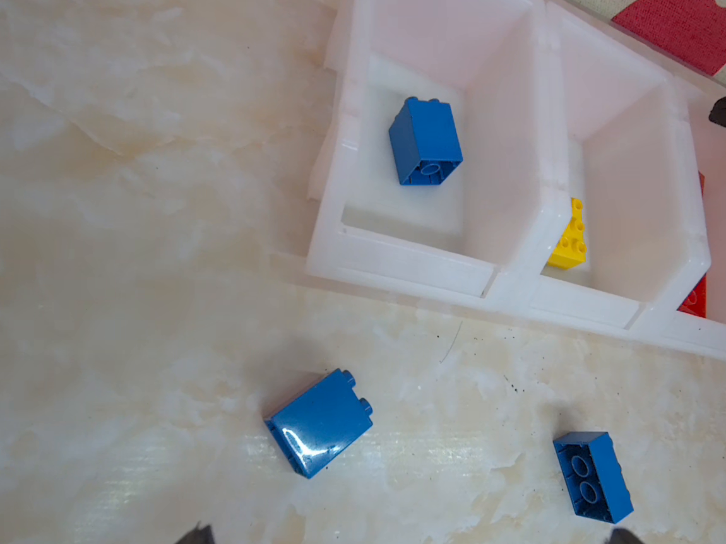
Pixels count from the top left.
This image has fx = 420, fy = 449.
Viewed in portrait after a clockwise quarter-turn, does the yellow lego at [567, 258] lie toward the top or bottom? bottom
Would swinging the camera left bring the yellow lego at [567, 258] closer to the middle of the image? no
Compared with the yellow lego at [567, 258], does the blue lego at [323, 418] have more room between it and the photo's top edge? yes
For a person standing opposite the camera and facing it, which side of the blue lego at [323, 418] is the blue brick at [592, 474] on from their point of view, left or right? left
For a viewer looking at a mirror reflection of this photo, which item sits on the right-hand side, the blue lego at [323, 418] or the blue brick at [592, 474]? the blue lego
